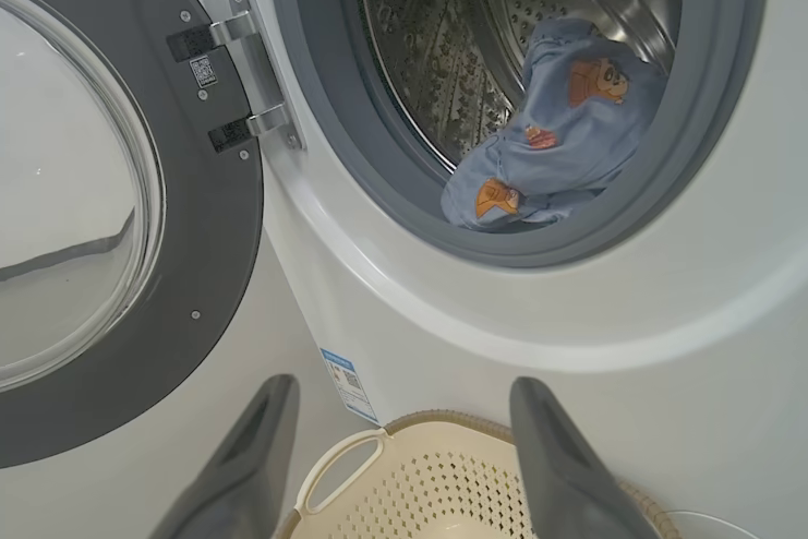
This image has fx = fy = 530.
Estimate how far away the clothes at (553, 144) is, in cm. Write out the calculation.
True size ≈ 14.5 cm
Endpoints: (507, 226), (613, 41)
Size in pixels = √((613 − 507)² + (226 − 41)²) = 213 px
Distance from the camera = focal length × true size / size in pixels = 530 × 14.5 / 213 = 36.1 cm
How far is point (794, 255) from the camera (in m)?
0.25
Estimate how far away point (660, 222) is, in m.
0.30
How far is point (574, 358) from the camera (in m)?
0.39
